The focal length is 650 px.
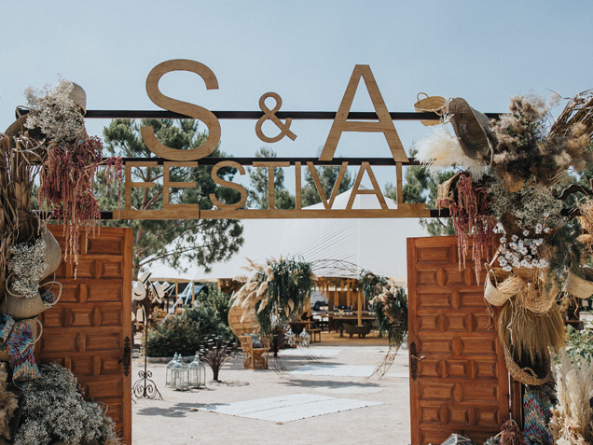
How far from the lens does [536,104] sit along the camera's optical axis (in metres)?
6.37

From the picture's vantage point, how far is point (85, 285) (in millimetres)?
6495

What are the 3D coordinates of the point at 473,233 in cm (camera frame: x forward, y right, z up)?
(660, 179, -11)

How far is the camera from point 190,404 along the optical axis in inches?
466

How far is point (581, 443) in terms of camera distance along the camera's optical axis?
18.9 ft

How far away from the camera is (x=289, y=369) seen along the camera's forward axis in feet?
53.9

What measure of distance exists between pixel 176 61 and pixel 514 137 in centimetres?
350

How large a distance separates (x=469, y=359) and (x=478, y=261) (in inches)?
40.7

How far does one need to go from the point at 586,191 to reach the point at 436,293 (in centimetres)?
199

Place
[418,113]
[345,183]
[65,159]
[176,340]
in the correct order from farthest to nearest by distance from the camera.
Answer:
[345,183] → [176,340] → [418,113] → [65,159]

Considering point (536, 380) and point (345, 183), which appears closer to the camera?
point (536, 380)

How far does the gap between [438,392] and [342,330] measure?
60.7 feet

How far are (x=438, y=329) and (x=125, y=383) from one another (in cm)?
326

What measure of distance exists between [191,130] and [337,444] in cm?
1315

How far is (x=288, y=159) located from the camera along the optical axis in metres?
6.92

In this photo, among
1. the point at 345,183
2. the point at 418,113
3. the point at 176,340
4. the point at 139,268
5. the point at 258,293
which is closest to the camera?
the point at 418,113

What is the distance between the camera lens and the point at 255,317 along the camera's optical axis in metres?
16.4

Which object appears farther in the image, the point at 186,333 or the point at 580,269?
the point at 186,333

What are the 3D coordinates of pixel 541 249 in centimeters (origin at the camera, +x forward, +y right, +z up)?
(624, 234, -26)

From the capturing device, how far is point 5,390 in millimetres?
5528

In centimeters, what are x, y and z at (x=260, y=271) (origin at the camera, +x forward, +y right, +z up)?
(1576, -87, -119)

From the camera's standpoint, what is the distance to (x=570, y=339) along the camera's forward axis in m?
8.64

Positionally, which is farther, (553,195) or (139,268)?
(139,268)
